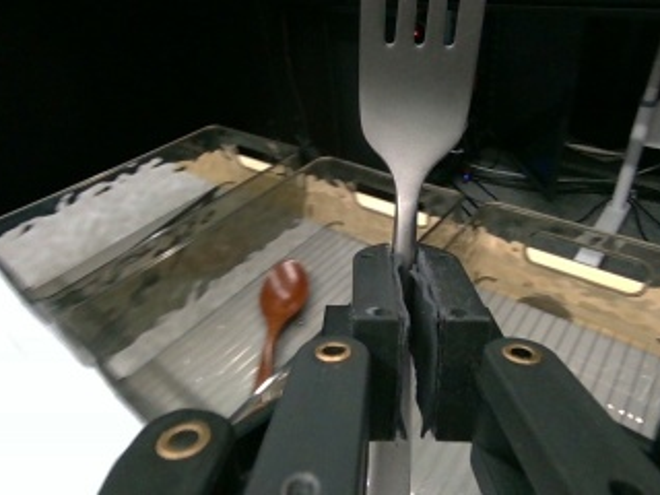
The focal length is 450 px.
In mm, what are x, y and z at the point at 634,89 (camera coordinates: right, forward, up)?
(1116, 1571, 580)

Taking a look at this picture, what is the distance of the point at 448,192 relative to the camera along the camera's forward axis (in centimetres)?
36.2

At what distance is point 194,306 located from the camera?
0.377m

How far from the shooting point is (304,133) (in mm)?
1616

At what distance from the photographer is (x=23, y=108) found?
2.537 feet

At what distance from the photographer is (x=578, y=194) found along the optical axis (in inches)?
61.90

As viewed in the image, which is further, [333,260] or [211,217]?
[333,260]

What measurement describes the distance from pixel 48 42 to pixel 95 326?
2.318 feet

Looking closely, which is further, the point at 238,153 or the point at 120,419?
the point at 238,153

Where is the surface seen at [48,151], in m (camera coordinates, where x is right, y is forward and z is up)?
(-0.498, 0.818, 0.170)

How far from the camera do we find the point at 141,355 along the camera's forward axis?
1.186 feet

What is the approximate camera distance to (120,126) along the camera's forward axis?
96.2 cm

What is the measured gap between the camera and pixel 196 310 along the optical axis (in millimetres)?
379

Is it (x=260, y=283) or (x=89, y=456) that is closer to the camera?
(x=89, y=456)

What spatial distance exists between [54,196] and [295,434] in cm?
47.4

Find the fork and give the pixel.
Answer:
[421,62]

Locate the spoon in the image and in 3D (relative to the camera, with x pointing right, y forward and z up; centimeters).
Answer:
(277, 295), at (-4.3, 37.1, -4.0)

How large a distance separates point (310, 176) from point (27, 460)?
0.305 metres

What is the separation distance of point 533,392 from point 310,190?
0.391m
